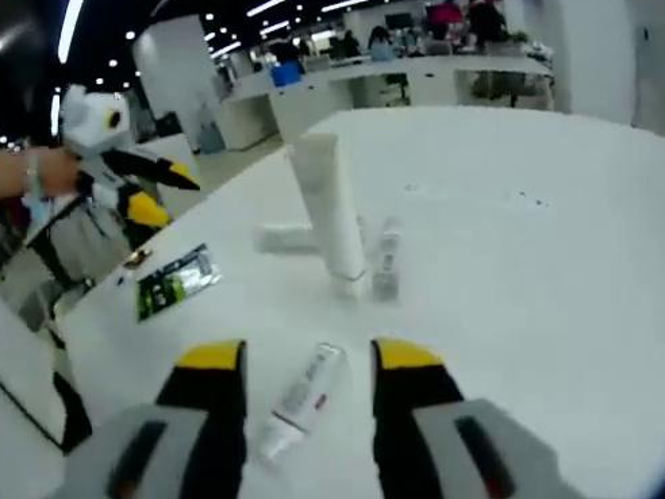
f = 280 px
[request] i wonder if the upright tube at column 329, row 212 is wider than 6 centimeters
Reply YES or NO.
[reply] NO
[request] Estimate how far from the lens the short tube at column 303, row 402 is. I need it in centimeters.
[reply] 19.0 centimeters
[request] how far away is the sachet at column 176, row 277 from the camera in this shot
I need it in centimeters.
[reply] 42.6 centimeters
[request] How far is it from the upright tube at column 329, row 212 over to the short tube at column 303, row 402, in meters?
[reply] 0.164 meters
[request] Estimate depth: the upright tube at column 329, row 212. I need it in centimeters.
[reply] 25.1 centimeters
